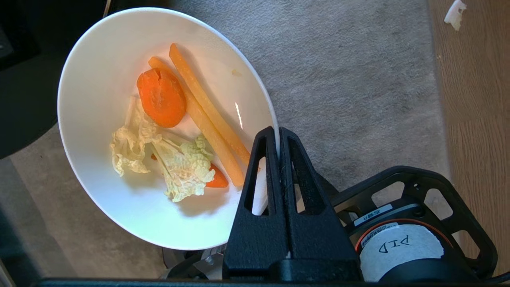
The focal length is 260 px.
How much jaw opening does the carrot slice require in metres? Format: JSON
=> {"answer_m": 0.027}
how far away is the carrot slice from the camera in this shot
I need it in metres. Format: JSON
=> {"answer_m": 0.149}
